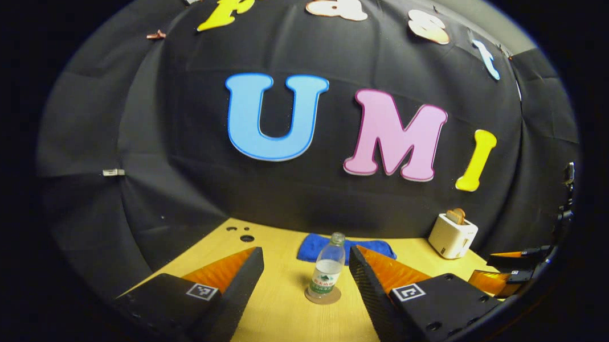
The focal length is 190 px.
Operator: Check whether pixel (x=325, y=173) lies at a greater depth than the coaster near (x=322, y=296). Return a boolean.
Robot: true
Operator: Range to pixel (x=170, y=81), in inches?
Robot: The range from the camera to pixel (x=170, y=81) is 20.5 in.
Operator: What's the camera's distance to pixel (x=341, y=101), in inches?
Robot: The camera sees pixel (x=341, y=101) at a depth of 21.0 in.
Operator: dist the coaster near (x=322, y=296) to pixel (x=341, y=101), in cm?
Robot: The direct distance between the coaster near (x=322, y=296) and pixel (x=341, y=101) works out to 64.7 cm.
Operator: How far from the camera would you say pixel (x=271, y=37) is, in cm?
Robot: Pixel (x=271, y=37) appears at a camera distance of 48.5 cm.
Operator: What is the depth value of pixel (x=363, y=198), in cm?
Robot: Pixel (x=363, y=198) sits 63.0 cm from the camera.
